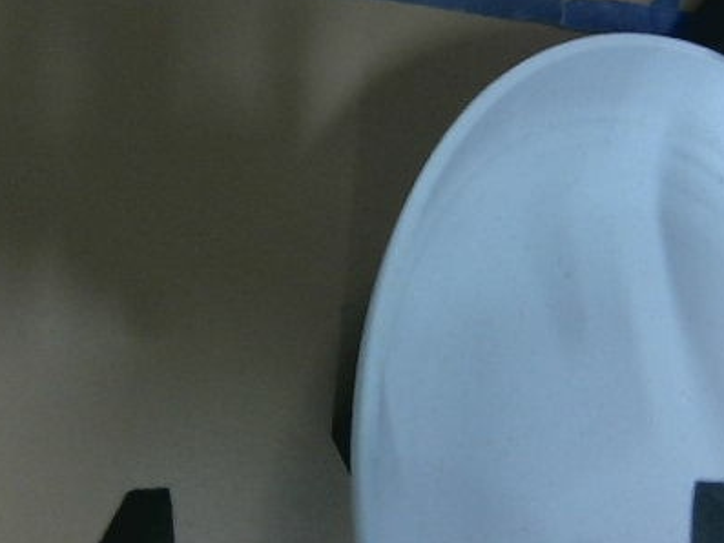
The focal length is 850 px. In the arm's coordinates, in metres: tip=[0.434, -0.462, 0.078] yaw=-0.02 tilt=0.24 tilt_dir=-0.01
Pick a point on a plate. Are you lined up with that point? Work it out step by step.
Plate: at (650, 288)
Where the gripper would land: (399, 464)
Error right in the image ≈ 0.075 m
Error up in the image ≈ 0.028 m
Image right, in the arm's axes = (cos(yaw), sin(yaw)) = (cos(-0.02), sin(-0.02)) = (1.000, -0.020)
Image up, in the arm's axes = (-sin(yaw), cos(yaw)) = (0.020, 1.000)
Move = error right * image right + error up * image up = 0.075 * (1.000, -0.020) + 0.028 * (0.020, 1.000) = (0.076, 0.026) m
New position = tip + move = (0.434, -0.462) + (0.076, 0.026) = (0.510, -0.436) m
Length of the move = sqrt(0.076^2 + 0.026^2) = 0.080 m
Lined up (within 0.02 m)? 0.080 >= 0.02, so no
